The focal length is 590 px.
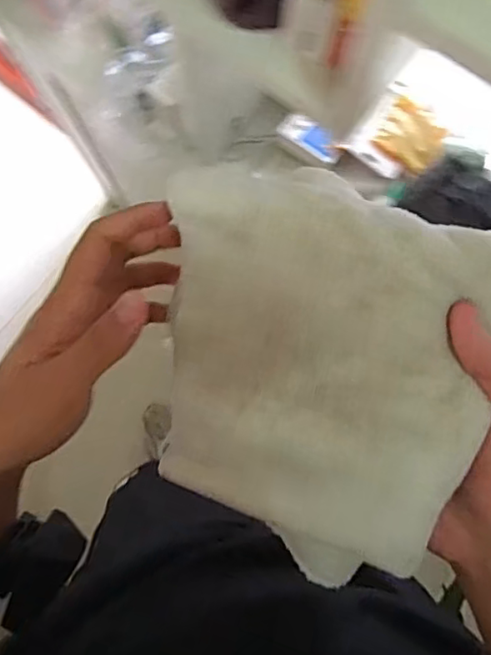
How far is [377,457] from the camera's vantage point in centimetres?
29.3

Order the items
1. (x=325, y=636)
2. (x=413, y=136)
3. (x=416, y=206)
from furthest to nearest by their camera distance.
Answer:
(x=413, y=136) > (x=416, y=206) > (x=325, y=636)

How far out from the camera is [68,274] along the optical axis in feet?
1.03

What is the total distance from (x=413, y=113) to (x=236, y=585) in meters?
0.51

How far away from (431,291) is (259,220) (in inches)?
3.31

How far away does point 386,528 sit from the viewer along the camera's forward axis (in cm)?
29.5

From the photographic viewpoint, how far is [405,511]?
11.40 inches

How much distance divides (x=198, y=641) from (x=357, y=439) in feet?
0.59

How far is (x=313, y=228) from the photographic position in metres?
0.27

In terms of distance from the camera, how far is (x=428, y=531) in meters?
0.29

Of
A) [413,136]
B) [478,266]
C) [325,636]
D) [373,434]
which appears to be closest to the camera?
[478,266]

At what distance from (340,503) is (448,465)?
5.5 cm

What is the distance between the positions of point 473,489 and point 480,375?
5.2cm

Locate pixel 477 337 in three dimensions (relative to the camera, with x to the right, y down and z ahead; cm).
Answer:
(10.4, 0.2, 27.6)

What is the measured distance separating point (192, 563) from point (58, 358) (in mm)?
185

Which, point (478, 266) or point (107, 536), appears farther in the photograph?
point (107, 536)

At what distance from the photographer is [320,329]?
0.28m

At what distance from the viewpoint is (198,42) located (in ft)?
1.78

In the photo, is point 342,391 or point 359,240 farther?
point 342,391

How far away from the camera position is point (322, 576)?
340mm

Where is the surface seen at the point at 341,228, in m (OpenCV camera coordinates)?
(0.044, -0.047, 0.267)

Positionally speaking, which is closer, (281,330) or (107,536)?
(281,330)

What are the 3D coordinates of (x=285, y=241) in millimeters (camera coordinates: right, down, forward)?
(19, -43, 278)
